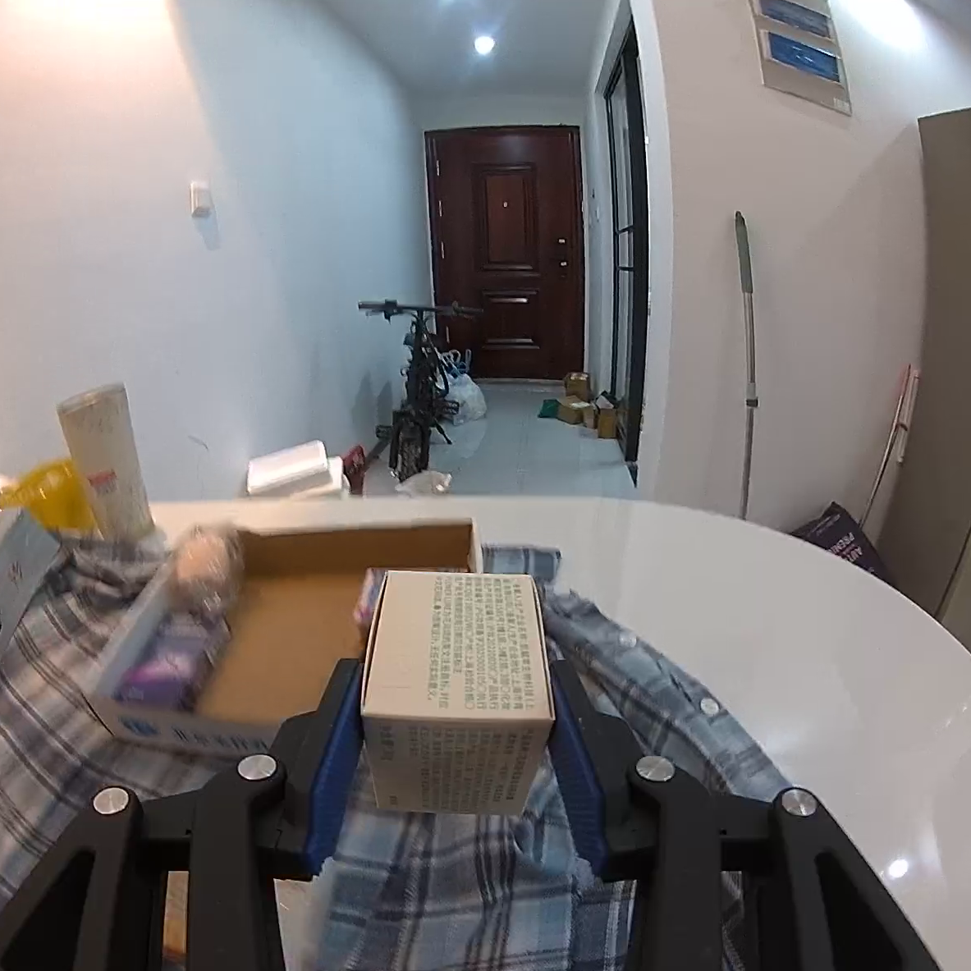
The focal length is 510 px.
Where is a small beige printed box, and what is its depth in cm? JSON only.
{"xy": [457, 711], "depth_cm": 10.1}
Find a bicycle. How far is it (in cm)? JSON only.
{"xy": [416, 432], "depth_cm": 195.7}
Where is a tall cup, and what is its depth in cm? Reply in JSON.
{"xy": [97, 418], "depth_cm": 40.5}
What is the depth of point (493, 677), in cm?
10.9
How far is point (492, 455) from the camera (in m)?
2.67
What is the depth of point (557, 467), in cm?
246.8
